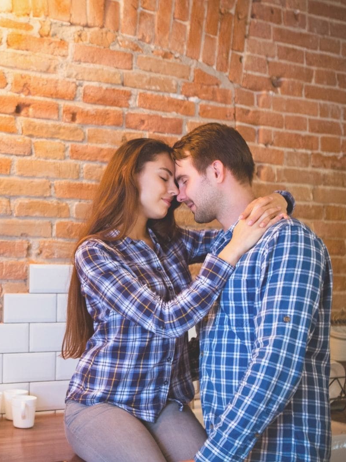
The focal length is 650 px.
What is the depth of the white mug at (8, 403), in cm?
254.9
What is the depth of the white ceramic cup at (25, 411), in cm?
244.7
